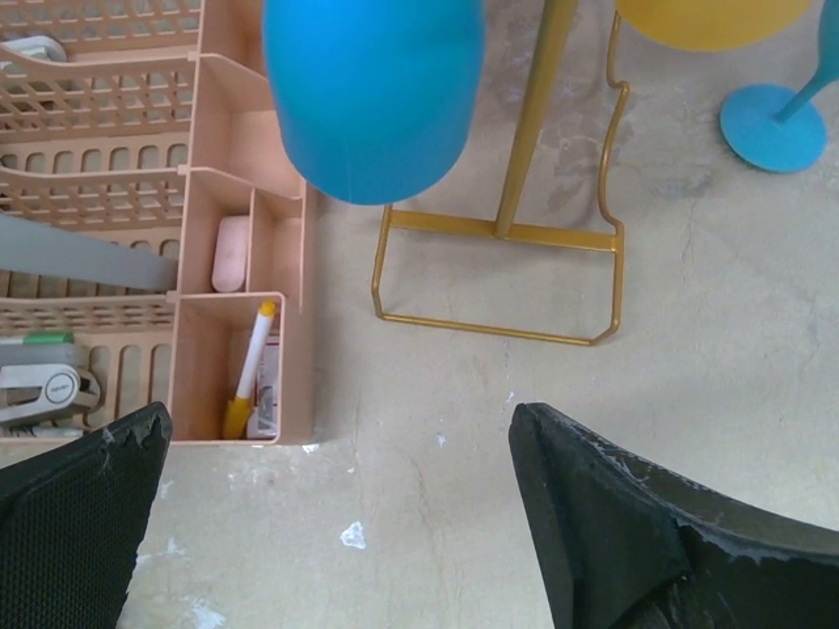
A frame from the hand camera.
Hey, the gripper's getting a bit close to the peach lattice file organizer at (127, 131) — which way should it scoot sideways to line up?
left
To drag the marker at (38, 337) across to the peach lattice file organizer at (127, 131), does it go up or down in the image?
up
jaws left of the marker at (38, 337)? (Y/N)
N
